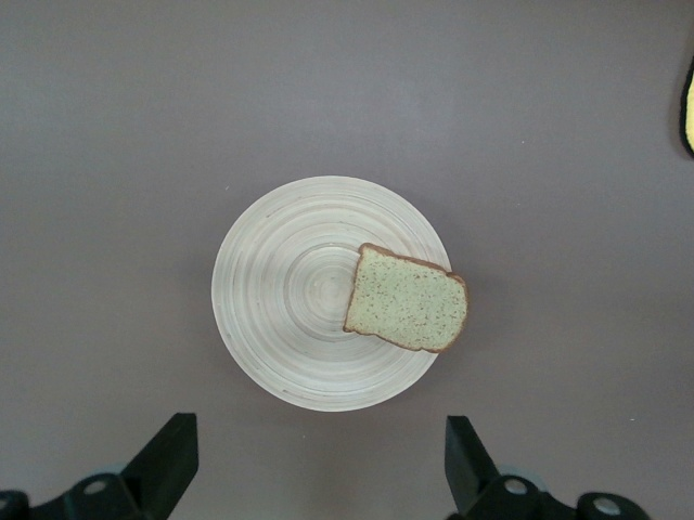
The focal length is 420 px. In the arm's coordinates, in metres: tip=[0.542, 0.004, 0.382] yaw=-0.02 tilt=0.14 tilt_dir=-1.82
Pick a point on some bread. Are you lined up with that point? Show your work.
Bread: at (406, 302)
Where the gripper would land: (351, 248)
Error right in the picture ≈ 0.066 m
Error up in the picture ≈ -0.061 m
Picture right, in the arm's axes = (cos(yaw), sin(yaw)) = (cos(-0.02), sin(-0.02)) = (1.000, -0.020)
Picture up, in the arm's axes = (-sin(yaw), cos(yaw)) = (0.020, 1.000)
Move = error right * picture right + error up * picture up = 0.066 * (1.000, -0.020) + (-0.061) * (0.020, 1.000) = (0.065, -0.062) m
Goal = tip + move = (0.542, 0.004) + (0.065, -0.062) = (0.607, -0.058) m
Length of the move = sqrt(0.065^2 + (-0.062)^2) = 0.090 m
Lined up (within 0.02 m)? 0.090 >= 0.02, so no
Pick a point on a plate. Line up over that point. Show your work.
Plate: at (285, 264)
Where the gripper would land: (351, 248)
Error right in the picture ≈ -0.084 m
Error up in the picture ≈ -0.020 m
Picture right, in the arm's axes = (cos(yaw), sin(yaw)) = (cos(-0.02), sin(-0.02)) = (1.000, -0.020)
Picture up, in the arm's axes = (-sin(yaw), cos(yaw)) = (0.020, 1.000)
Move = error right * picture right + error up * picture up = -0.084 * (1.000, -0.020) + (-0.020) * (0.020, 1.000) = (-0.084, -0.018) m
Goal = tip + move = (0.542, 0.004) + (-0.084, -0.018) = (0.458, -0.014) m
Length of the move = sqrt((-0.084)^2 + (-0.018)^2) = 0.086 m
Lined up before moving (within 0.02 m)? 0.086 >= 0.02, so no
